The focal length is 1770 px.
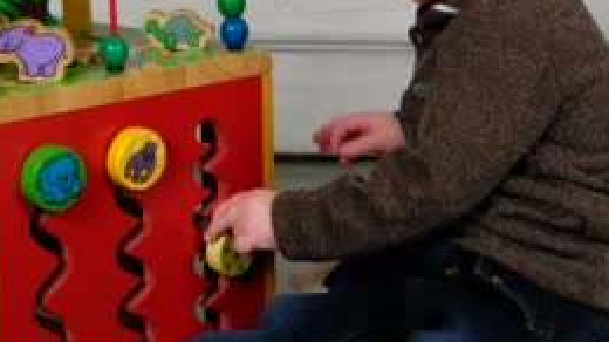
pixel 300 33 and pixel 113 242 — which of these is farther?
pixel 300 33

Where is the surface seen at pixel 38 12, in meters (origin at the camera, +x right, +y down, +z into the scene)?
(-0.22, -0.13, 1.45)

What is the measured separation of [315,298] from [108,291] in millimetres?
169

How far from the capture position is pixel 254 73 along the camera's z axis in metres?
1.53

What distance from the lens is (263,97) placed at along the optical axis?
155 cm

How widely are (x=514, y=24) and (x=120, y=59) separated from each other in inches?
12.5

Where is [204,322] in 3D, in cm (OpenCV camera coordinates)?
(-9, 13, 154)

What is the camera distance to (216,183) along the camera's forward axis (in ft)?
5.03

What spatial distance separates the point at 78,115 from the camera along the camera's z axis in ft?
4.55

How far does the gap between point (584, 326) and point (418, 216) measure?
0.62 feet

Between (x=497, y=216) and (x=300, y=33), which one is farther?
(x=300, y=33)

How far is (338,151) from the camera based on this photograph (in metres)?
1.70

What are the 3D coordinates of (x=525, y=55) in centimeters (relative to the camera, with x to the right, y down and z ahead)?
(18, -9, 141)

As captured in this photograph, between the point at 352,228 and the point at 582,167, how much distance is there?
7.8 inches

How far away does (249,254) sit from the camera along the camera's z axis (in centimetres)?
154

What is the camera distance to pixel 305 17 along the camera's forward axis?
2.45m

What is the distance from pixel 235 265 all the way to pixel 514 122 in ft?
0.94

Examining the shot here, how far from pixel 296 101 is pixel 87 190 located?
3.64ft

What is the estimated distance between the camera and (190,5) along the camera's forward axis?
248 centimetres

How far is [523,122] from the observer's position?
1.40 meters

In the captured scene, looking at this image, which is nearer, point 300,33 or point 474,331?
point 474,331
